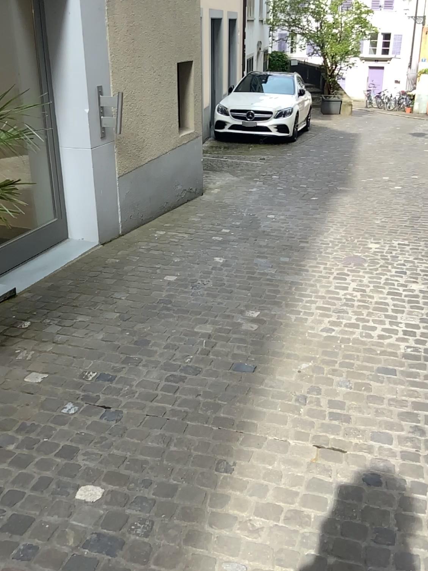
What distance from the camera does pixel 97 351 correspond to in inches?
129

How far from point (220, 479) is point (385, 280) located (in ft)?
8.38

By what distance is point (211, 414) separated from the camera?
2752mm

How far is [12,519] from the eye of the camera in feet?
6.87

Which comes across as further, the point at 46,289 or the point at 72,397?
the point at 46,289

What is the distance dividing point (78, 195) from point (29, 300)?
1220 millimetres

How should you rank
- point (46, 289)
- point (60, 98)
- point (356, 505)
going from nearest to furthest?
point (356, 505)
point (46, 289)
point (60, 98)

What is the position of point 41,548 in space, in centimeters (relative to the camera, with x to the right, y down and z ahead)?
(-56, 85, 198)

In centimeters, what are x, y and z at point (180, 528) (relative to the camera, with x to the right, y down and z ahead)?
(-11, 82, 209)

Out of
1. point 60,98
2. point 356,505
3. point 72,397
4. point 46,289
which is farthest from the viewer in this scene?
point 60,98

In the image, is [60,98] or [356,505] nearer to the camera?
[356,505]

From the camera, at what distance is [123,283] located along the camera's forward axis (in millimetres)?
4266

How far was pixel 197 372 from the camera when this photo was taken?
3114mm

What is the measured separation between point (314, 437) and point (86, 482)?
959 millimetres

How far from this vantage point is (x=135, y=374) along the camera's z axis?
10.1ft

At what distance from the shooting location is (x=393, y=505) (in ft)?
7.27

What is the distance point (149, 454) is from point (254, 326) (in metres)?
1.36

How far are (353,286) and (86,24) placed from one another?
2.79 meters

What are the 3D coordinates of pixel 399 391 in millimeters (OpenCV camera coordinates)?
(895, 512, 2973)

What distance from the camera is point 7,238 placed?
4.37 metres

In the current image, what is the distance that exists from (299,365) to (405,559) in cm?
131

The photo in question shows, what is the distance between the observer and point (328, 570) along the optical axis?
193cm
